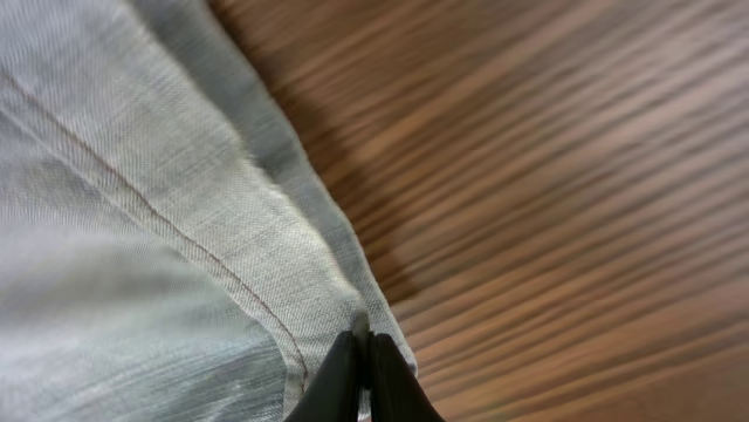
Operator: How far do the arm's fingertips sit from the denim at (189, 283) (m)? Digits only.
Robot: 0.061
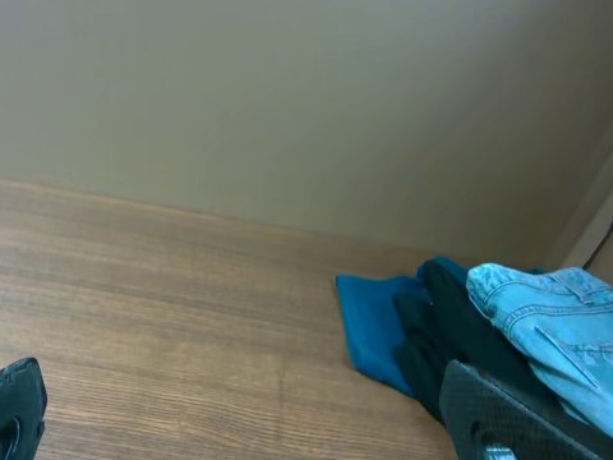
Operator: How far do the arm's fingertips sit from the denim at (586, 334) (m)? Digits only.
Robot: 0.439
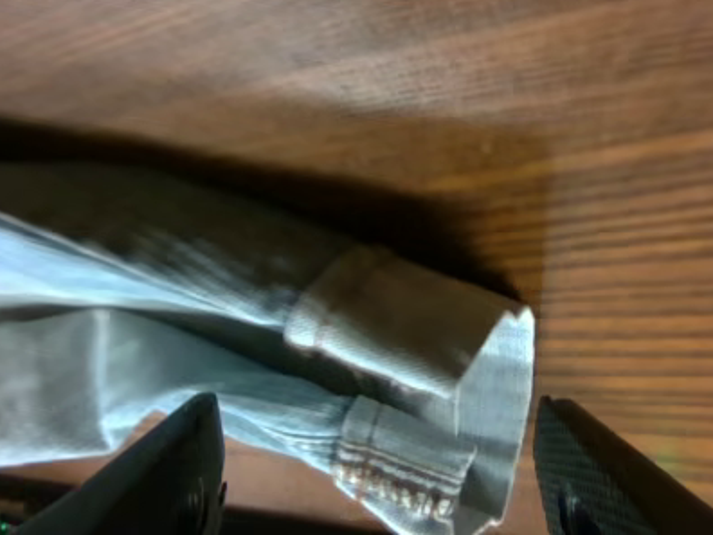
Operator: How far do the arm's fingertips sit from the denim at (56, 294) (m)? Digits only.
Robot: 0.128
